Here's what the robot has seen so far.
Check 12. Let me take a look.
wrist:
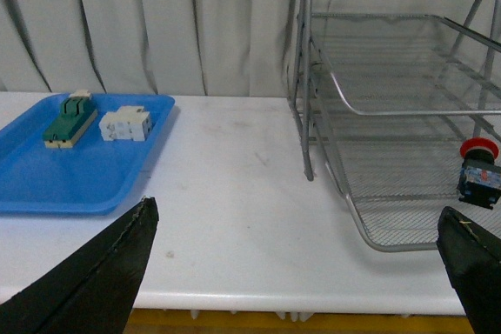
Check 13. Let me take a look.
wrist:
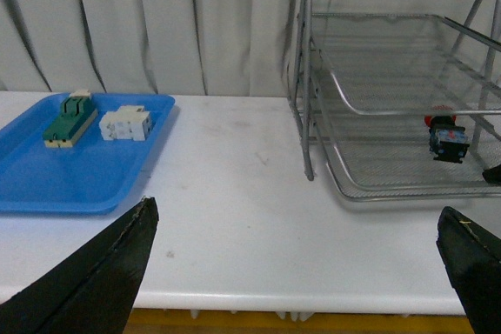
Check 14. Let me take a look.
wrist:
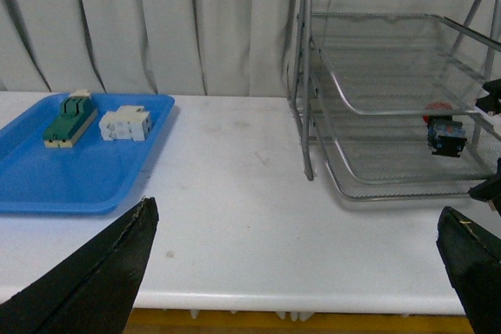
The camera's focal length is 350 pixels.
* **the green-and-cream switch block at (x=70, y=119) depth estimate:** 22.9 inches.
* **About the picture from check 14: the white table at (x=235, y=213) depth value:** 18.0 inches.
